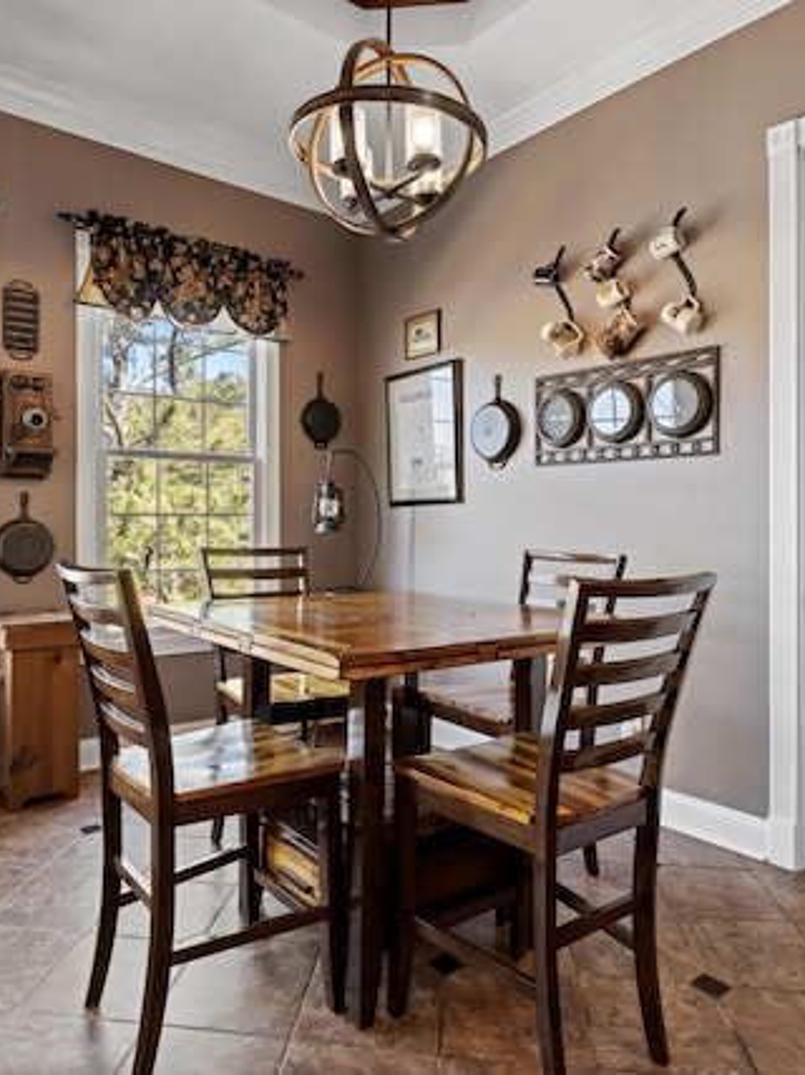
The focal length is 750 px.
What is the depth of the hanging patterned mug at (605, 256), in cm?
302.0
